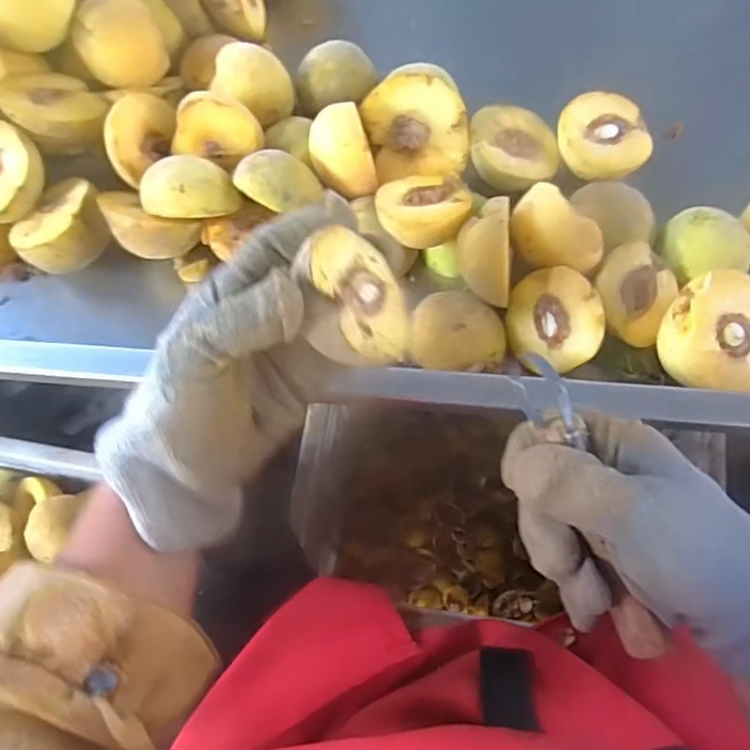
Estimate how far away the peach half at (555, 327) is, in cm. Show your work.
Endpoints: (560, 266), (561, 374)
True size: about 7.1 cm
Size in the image = sqrt((561 - 560)^2 + (374 - 266)^2) = 108 px
Focal length: about 600 px
Depth = focal length * true size / size in the image = 600 * 7.1 / 108 = 39.4 cm
